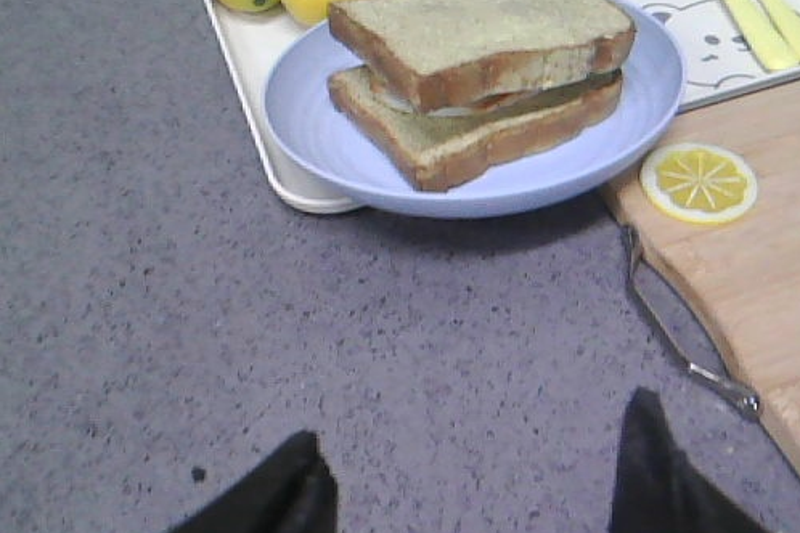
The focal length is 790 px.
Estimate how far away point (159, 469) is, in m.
0.329
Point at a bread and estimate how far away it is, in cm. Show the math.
Pixel: (457, 44)
Opposite edges: (363, 59), (630, 19)
Size in pixels = sqrt((630 - 363)^2 + (59 - 19)^2) = 270 px
Real size ≈ 13.9 cm
Distance from the camera = focal length * real size / size in pixels = 790 * 13.9 / 270 = 40.7 cm
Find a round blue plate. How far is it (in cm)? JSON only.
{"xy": [320, 140], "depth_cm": 43.2}
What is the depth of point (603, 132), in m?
0.418
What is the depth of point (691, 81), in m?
0.479
